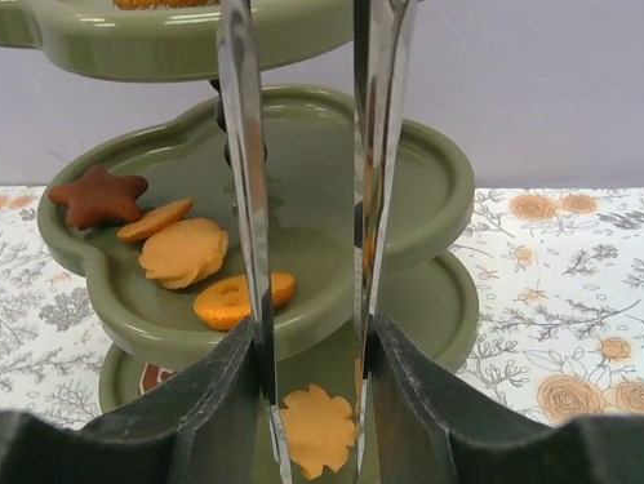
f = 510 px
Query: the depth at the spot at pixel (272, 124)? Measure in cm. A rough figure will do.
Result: Approx. 36 centimetres
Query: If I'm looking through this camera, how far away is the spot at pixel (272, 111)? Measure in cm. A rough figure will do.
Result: Approx. 36 centimetres
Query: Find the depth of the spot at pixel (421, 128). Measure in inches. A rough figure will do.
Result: Approx. 12 inches
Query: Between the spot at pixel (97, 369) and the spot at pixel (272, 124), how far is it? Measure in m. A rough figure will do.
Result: Approx. 0.23 metres
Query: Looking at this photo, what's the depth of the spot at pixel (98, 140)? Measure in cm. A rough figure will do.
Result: Approx. 56 centimetres
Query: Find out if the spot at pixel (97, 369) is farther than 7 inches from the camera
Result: Yes
